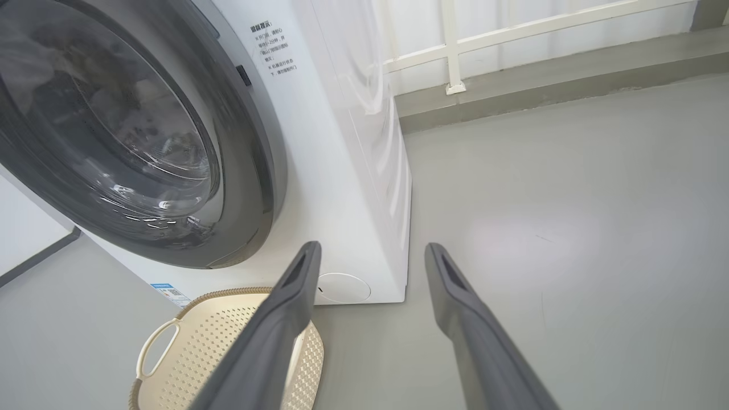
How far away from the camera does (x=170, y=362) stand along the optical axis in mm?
483

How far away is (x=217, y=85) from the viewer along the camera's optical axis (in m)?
0.247

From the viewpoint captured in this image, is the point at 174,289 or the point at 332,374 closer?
the point at 332,374

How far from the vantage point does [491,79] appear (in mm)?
1067

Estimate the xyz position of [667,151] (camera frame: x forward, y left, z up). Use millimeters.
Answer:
(624, -718, 130)

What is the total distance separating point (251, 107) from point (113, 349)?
32.41 inches

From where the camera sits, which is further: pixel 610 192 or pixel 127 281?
pixel 127 281

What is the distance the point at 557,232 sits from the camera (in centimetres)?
55.4

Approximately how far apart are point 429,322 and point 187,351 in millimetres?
453

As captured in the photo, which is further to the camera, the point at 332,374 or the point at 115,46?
the point at 332,374

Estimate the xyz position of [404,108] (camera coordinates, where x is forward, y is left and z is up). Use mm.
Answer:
(1075, -158, 376)

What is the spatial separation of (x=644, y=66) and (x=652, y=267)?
76.8 centimetres

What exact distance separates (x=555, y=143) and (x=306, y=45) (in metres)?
0.793

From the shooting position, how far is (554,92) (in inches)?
36.11

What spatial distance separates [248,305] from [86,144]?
372mm

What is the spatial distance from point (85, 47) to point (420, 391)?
0.619 meters

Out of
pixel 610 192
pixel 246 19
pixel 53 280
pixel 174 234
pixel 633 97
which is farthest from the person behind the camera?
pixel 53 280

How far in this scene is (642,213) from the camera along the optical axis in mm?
526

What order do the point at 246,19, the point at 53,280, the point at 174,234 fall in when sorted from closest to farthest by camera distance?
the point at 246,19 → the point at 174,234 → the point at 53,280

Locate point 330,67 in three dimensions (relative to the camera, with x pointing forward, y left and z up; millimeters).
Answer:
(297, 36, 149)

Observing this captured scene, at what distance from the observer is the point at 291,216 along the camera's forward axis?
1.324 ft

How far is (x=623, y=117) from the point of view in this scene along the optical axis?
774 mm

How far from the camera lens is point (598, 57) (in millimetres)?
950
